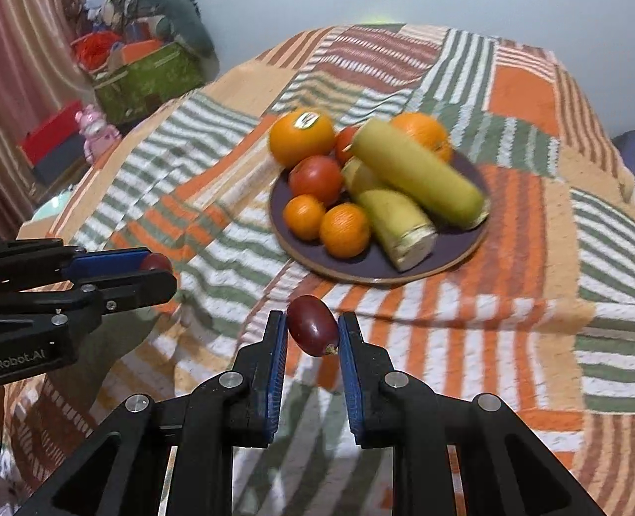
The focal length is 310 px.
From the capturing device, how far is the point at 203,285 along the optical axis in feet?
0.728

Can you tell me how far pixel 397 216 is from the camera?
0.651 ft

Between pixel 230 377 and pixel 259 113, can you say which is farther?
pixel 259 113

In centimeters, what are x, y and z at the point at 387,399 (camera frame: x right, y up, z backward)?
(1.9, -3.8, -7.4)

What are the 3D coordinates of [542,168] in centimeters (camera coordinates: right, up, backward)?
(27.8, 10.7, -29.1)

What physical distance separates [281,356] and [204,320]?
124 mm

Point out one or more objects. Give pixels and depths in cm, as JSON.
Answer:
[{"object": "plate", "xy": [462, 252], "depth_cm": 19.8}]

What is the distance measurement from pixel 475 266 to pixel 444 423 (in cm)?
15.9

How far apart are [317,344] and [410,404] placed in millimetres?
51

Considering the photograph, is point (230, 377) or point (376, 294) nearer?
point (230, 377)

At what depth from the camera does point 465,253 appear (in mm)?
196

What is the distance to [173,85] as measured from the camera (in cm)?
125.3

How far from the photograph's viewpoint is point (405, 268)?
19.9cm

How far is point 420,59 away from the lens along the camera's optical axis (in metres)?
0.423

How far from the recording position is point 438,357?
164 mm

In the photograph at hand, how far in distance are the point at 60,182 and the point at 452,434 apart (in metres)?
1.138

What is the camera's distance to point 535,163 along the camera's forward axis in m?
0.298

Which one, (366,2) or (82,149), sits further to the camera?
(366,2)
